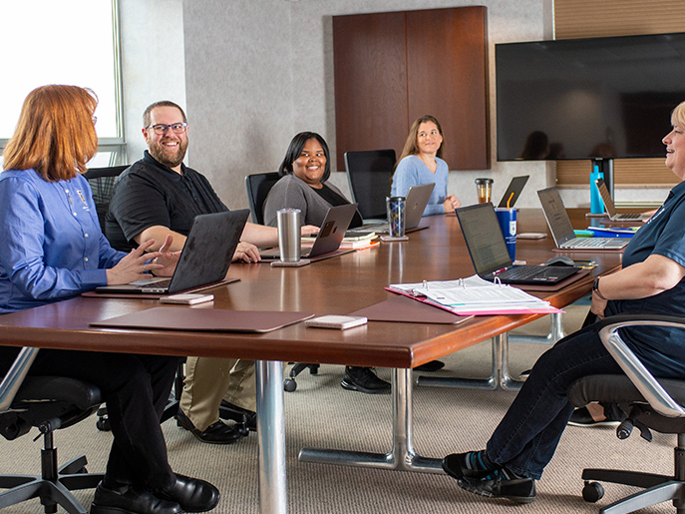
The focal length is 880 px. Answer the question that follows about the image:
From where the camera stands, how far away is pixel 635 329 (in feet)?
7.37

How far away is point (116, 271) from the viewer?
249 centimetres

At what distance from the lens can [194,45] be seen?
5.71 metres

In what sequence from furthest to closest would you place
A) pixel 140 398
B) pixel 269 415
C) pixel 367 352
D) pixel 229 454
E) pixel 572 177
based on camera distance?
pixel 572 177, pixel 229 454, pixel 140 398, pixel 269 415, pixel 367 352

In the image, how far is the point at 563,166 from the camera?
6.52 meters

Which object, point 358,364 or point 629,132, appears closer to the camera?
point 358,364

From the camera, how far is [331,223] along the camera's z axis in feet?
9.89

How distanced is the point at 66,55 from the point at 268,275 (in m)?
3.28

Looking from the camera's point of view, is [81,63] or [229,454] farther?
[81,63]

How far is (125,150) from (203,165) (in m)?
0.51

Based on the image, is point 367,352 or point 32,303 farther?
point 32,303

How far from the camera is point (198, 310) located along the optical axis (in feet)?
6.72

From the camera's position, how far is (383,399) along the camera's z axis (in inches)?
153

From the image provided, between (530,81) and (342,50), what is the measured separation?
1506mm

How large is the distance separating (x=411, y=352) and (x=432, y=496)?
1291 millimetres

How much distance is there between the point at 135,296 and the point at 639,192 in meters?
4.86

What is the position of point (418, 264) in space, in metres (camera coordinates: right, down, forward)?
(0.24, 0.03, 2.78)

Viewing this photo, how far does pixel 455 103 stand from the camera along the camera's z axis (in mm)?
6474

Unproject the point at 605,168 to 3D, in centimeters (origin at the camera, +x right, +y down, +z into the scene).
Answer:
(182, -61, 602)

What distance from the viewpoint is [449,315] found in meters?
1.89

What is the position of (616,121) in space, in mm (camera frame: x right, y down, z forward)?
(1869, -925, 5937)

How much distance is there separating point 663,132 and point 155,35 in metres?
3.39

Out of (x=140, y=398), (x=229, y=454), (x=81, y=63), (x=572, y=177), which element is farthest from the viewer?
(x=572, y=177)
